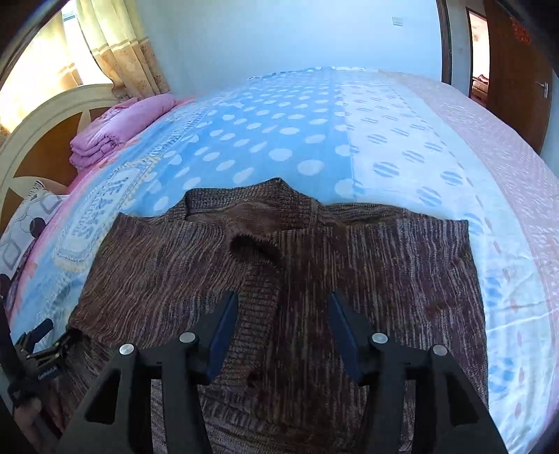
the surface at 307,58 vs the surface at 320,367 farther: the surface at 307,58
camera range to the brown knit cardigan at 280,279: 14.8 cm
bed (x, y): 402,147
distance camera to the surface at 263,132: 34.1 cm
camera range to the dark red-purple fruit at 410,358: not in this picture
